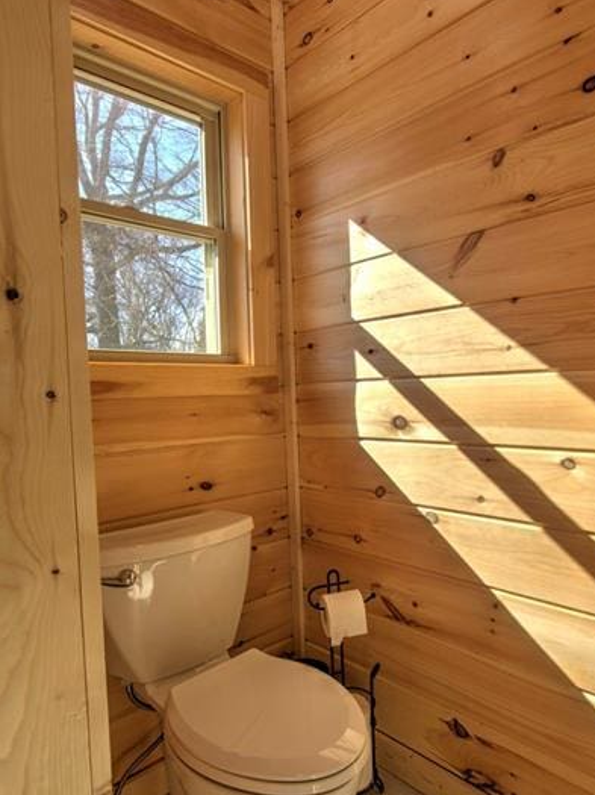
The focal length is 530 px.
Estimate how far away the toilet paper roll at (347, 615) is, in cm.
142.6
